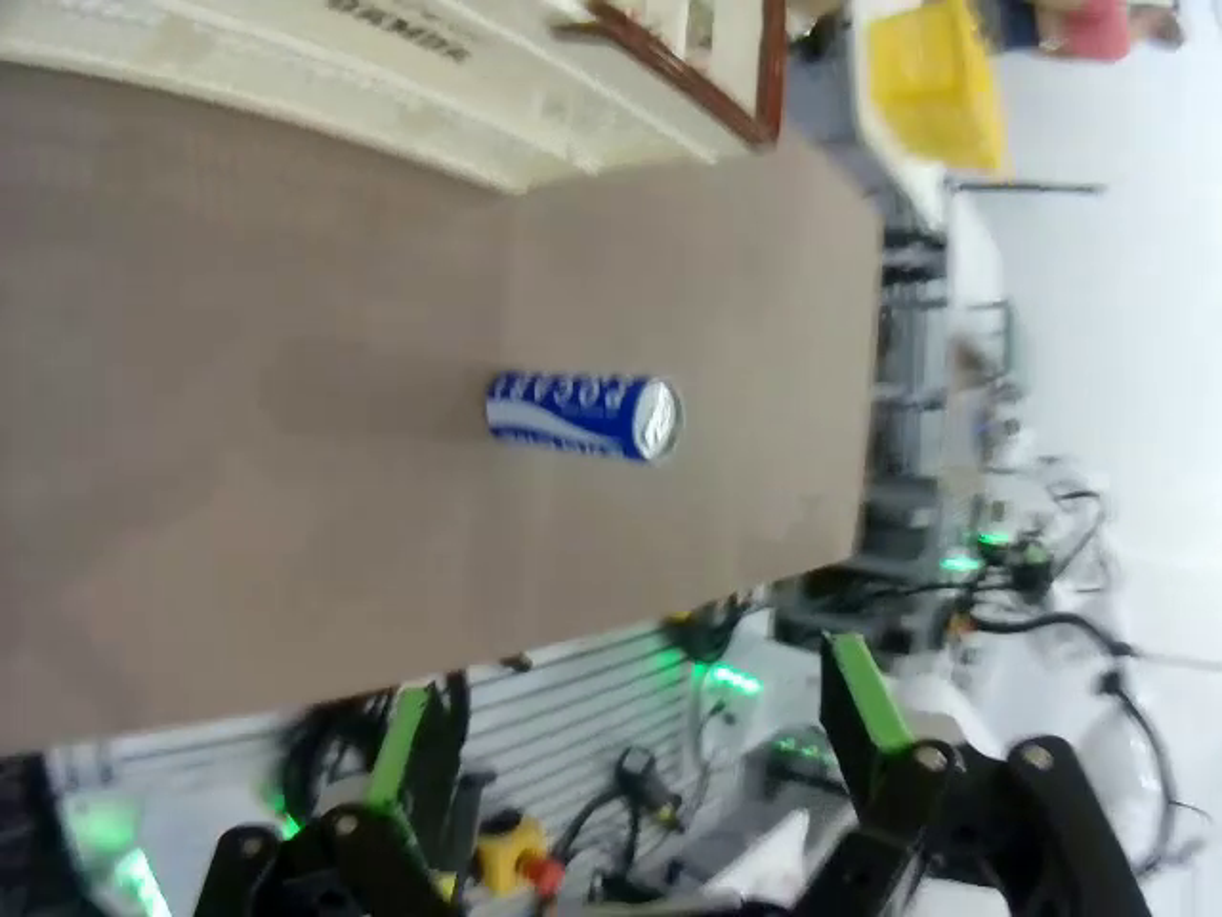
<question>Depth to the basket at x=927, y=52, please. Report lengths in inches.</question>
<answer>37.6 inches.</answer>
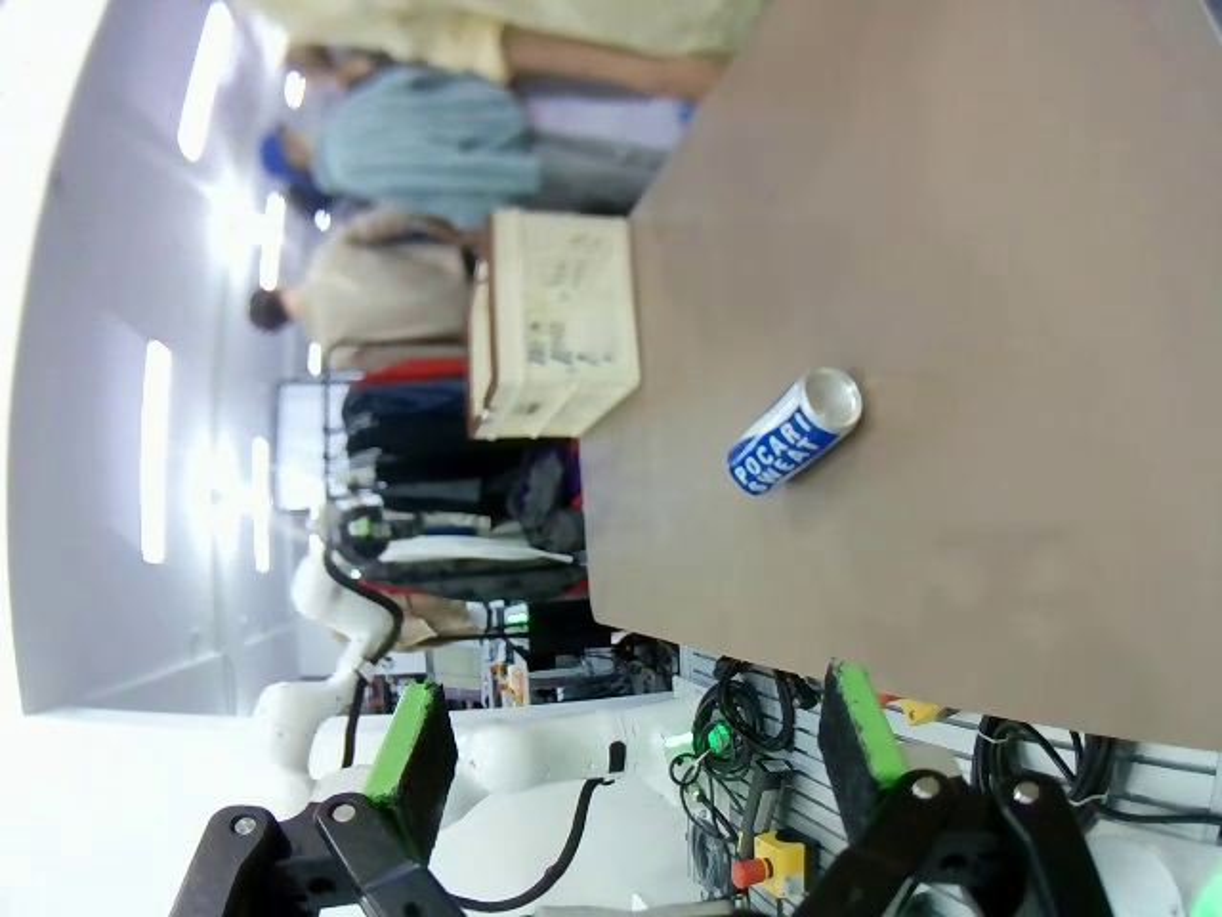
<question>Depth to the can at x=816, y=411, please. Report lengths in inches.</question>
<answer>19.4 inches.</answer>
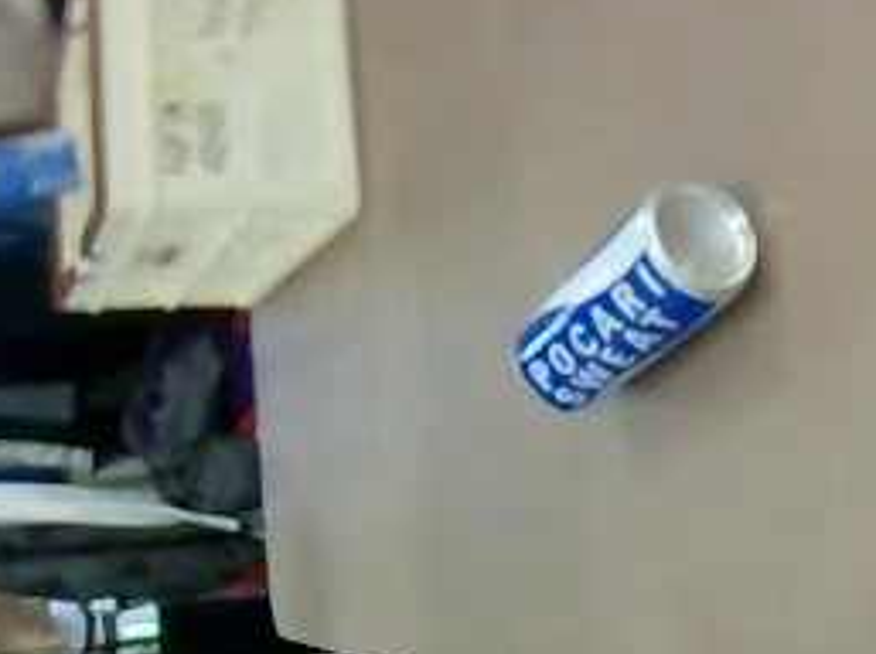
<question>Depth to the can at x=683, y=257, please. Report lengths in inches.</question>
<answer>19.5 inches.</answer>
